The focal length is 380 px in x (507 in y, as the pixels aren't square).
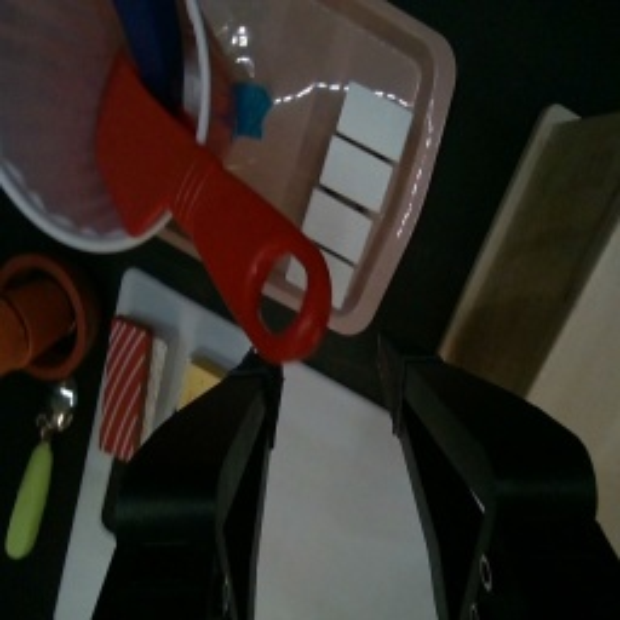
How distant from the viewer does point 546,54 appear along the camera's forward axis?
0.717 feet

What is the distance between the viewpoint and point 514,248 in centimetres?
21.9

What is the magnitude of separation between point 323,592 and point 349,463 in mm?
94

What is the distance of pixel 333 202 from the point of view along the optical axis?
21.2cm

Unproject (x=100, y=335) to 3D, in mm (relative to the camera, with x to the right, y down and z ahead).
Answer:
(-161, 14, 292)

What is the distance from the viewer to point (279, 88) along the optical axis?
0.770 ft

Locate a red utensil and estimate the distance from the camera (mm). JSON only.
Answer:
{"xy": [253, 267], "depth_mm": 117}

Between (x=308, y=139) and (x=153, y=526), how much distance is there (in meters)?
0.206

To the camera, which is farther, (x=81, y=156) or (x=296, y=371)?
(x=296, y=371)

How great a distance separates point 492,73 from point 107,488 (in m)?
0.368

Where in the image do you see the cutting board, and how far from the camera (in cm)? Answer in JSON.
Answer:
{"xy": [328, 497], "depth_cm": 29.5}

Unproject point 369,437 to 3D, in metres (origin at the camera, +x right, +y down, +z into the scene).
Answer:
(0.044, 0.069, 0.280)

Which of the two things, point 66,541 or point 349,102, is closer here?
point 349,102

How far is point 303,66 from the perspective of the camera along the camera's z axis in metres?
0.231

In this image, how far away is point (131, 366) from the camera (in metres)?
0.253

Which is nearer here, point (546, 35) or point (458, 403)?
point (458, 403)

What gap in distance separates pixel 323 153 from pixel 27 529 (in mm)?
333

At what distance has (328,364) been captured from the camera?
27.4cm

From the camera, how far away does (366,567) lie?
30.2 cm
